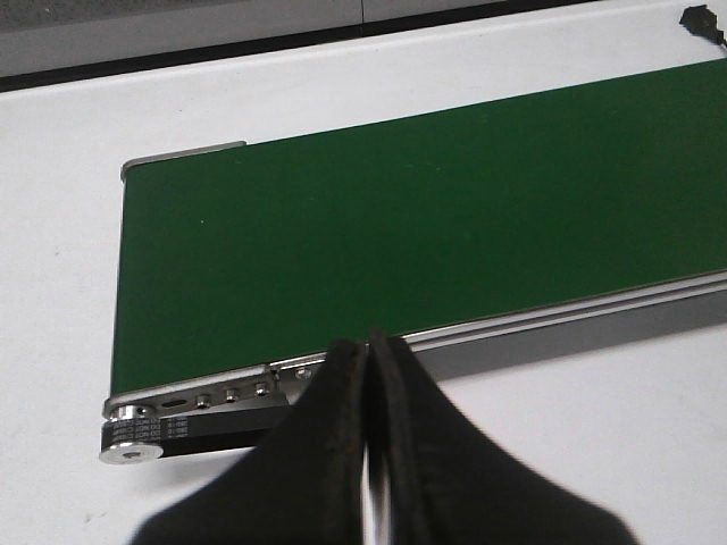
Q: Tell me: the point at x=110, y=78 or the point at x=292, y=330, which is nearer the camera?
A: the point at x=292, y=330
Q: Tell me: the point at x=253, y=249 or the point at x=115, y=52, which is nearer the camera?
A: the point at x=253, y=249
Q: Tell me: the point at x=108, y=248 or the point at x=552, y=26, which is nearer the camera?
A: the point at x=108, y=248
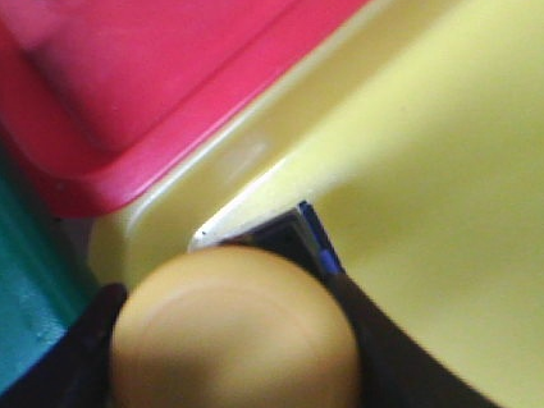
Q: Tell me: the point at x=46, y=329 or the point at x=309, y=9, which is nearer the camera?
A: the point at x=46, y=329
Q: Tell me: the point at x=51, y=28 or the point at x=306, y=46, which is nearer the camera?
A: the point at x=306, y=46
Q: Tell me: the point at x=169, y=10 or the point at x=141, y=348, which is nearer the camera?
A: the point at x=141, y=348
